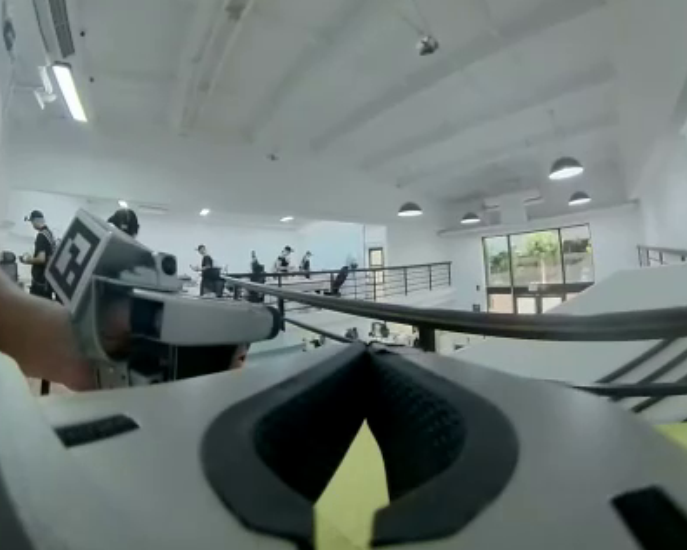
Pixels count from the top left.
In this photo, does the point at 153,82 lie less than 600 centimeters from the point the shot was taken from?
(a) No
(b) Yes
(b)
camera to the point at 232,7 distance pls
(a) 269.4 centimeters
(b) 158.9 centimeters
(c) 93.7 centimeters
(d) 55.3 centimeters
(b)
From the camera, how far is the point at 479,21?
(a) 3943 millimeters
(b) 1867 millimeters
(b)
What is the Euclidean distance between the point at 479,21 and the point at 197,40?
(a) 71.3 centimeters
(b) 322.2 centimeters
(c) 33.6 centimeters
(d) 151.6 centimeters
(b)
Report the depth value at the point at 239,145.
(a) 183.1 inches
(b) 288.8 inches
(a)
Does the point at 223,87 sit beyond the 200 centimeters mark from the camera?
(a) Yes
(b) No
(a)
